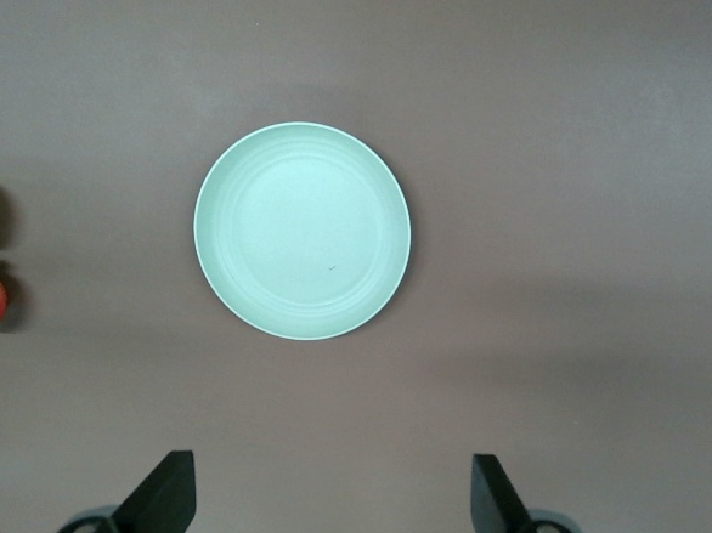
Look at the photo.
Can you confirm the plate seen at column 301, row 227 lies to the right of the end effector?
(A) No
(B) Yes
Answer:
A
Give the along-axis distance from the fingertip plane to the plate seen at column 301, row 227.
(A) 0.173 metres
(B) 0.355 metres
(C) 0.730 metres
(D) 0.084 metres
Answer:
B
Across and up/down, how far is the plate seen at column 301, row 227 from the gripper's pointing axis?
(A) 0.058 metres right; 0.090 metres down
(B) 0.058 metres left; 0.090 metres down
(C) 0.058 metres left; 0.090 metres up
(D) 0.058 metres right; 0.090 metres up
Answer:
C
